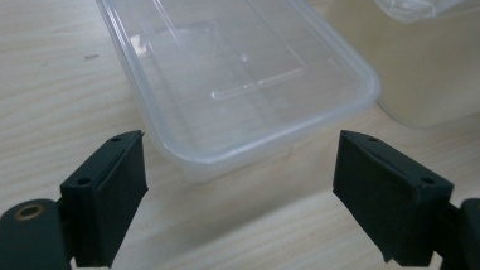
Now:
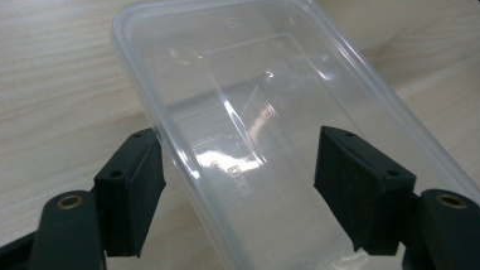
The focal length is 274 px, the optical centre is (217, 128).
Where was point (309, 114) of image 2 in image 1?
hidden
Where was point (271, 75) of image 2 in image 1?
hidden
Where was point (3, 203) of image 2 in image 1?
out of view
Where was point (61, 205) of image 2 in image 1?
on the gripper
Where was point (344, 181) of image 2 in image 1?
on the gripper
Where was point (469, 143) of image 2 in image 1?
out of view
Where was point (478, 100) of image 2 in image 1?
out of view
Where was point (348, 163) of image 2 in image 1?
on the gripper
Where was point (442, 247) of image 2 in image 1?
on the gripper
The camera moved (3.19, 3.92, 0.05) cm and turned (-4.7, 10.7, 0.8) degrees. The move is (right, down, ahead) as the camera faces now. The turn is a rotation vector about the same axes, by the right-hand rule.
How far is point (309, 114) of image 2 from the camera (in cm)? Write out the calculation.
Match in image 1: hidden, so can't triangulate
Depth by eye ~ 20.9 cm
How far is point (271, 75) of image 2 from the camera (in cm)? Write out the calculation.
Match in image 1: hidden, so can't triangulate
Depth by eye ~ 21.6 cm
